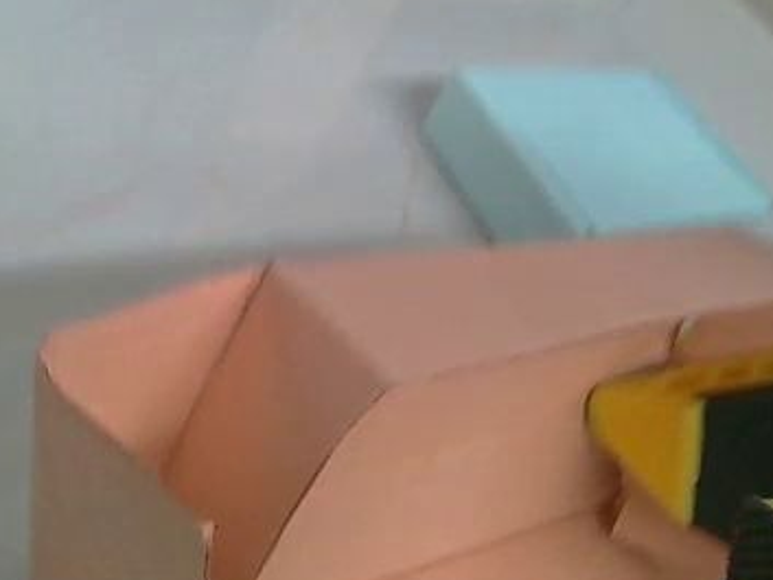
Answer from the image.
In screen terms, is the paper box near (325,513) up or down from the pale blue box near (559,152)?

down

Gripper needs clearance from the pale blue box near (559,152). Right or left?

left

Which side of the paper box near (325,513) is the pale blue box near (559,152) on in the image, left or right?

right

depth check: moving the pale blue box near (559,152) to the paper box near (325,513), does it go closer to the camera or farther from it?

closer

